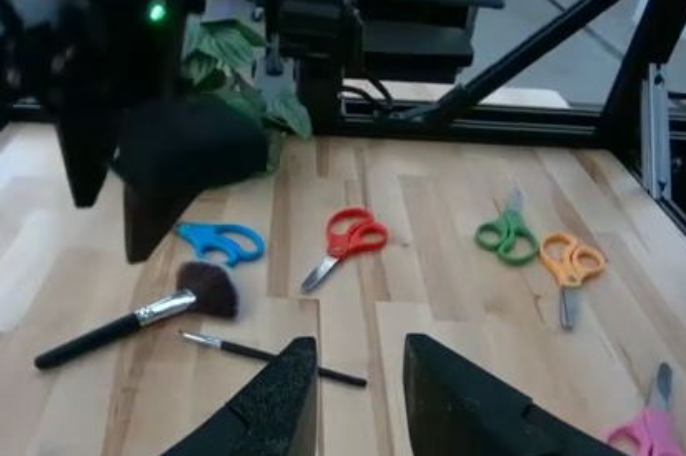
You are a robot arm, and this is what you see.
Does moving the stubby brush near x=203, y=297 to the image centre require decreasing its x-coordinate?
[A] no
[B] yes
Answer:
A
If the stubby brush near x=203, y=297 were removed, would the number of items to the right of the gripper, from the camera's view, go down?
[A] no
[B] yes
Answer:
A
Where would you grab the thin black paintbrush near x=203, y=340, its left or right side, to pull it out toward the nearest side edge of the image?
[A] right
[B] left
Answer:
B
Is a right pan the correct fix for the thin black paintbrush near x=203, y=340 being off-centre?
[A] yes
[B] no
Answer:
B
